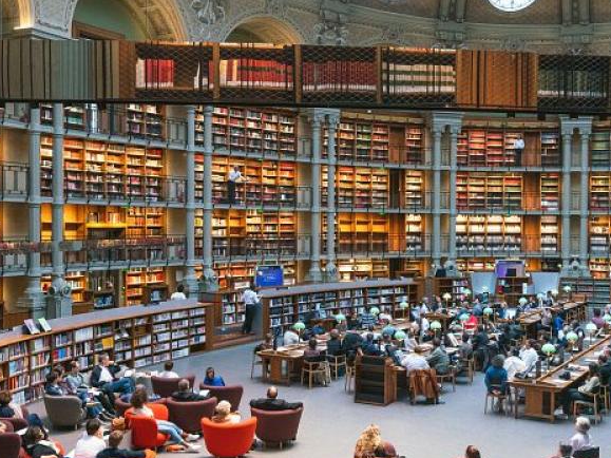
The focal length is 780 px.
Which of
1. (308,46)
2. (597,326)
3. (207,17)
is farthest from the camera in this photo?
(207,17)

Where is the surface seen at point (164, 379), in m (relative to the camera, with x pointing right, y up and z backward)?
(-2.19, -2.35, -12.13)

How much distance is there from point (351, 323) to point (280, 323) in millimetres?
1981

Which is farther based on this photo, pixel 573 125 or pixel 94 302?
pixel 573 125

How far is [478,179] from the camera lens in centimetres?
3021

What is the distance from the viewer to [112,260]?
67.4 ft

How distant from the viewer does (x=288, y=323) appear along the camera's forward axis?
2058 centimetres

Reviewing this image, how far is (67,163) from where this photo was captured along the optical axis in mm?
20408

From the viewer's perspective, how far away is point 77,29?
21.1 m

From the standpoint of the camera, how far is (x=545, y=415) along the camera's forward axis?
12.0 meters

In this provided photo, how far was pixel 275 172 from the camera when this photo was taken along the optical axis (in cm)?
2640

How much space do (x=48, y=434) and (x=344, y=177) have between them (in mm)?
19137

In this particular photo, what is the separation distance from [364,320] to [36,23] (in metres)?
10.4

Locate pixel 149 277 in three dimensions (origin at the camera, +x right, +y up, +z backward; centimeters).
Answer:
(-448, -140, -2258)

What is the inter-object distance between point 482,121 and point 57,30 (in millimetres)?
16757

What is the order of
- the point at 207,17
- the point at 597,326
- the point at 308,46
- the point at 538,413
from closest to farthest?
the point at 308,46 → the point at 538,413 → the point at 597,326 → the point at 207,17

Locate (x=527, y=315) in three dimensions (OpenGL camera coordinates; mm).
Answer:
(5689, -2218, -19879)

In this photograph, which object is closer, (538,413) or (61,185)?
(538,413)

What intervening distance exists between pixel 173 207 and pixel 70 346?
907 centimetres

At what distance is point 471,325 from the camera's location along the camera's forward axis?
59.9ft

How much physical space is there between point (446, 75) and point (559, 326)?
10.9 metres

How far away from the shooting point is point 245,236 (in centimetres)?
2530
